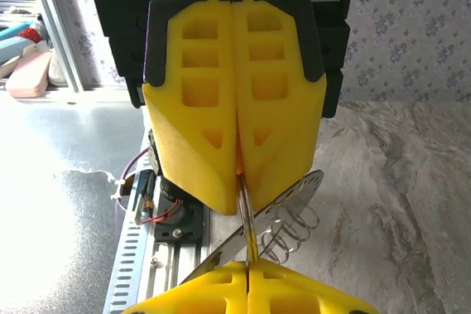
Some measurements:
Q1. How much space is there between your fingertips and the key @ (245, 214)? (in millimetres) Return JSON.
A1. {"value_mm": 23}

